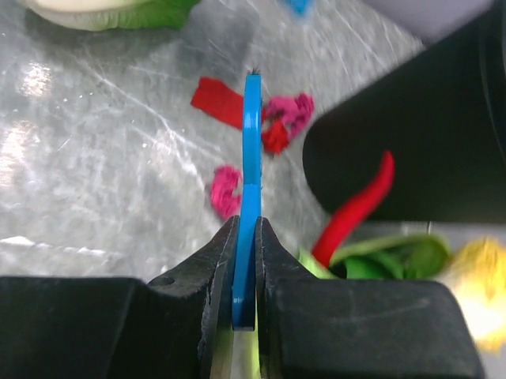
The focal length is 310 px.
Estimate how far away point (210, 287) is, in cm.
7.1
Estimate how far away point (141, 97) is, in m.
0.360
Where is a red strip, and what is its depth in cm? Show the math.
Location: (360, 205)
Edges: (347, 201), (366, 217)
Size in pixels = √((366 − 347)² + (217 − 201)²) = 25 px
Physical size ≈ 2.3 cm
Distance = focal length × physical size ÷ size in pixels = 310 × 2.3 ÷ 25 = 28.5 cm
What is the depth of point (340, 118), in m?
0.386
